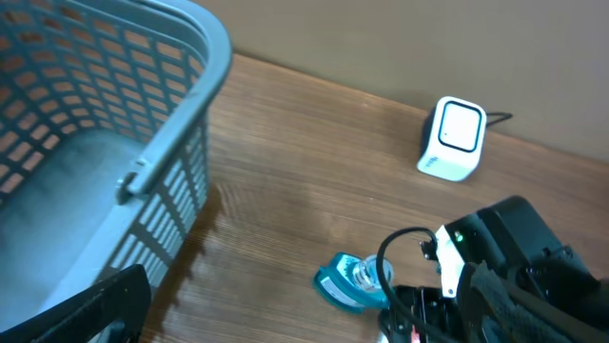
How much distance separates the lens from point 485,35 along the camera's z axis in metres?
0.491

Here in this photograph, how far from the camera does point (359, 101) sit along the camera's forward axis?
624mm

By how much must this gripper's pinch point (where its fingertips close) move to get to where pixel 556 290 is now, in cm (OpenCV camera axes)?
(18.0, 5.0, 12.2)

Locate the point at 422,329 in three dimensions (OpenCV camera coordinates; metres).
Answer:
(0.115, 0.153, 0.299)

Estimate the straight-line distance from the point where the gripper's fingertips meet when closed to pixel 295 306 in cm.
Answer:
36.7

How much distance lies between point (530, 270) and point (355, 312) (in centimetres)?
25.6

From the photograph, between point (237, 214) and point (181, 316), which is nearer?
point (181, 316)

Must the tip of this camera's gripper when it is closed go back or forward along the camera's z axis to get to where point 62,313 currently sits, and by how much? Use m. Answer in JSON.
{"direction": "back", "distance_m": 0.031}

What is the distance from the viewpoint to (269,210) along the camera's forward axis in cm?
48.8

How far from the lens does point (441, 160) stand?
526mm

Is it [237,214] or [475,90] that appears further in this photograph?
[475,90]

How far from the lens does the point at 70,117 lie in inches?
17.13

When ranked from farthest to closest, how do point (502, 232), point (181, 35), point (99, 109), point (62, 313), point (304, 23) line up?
point (304, 23) > point (99, 109) > point (181, 35) > point (502, 232) > point (62, 313)

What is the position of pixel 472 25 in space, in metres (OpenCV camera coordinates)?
(0.265, -0.232, 0.483)

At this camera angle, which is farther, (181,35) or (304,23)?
(304,23)

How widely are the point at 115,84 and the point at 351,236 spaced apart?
385 millimetres

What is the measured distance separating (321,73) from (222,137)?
9.76 inches

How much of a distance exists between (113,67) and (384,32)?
1.365ft

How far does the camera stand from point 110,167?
1.479ft

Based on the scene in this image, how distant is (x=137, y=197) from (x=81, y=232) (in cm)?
30.2

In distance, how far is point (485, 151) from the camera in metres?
0.611

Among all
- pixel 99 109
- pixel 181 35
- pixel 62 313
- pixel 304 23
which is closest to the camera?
pixel 62 313

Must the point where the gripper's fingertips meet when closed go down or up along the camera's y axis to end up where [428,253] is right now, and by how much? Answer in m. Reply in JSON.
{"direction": "down", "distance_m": 0.063}

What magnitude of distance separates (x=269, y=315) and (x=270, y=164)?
0.236 metres

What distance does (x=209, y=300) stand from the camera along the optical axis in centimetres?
41.6

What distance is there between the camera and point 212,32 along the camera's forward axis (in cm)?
25.2

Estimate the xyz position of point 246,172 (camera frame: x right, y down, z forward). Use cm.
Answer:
(-9.6, 0.1, 51.3)
